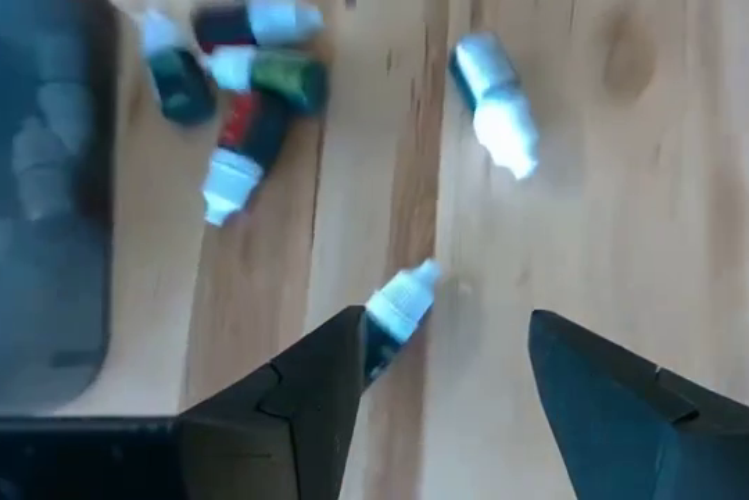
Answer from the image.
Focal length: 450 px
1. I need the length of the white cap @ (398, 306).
approx. 3.0 centimetres
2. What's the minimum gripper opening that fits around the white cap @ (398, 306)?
approx. 1.6 centimetres
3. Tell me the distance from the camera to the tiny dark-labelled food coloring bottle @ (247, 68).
approx. 16.7 centimetres
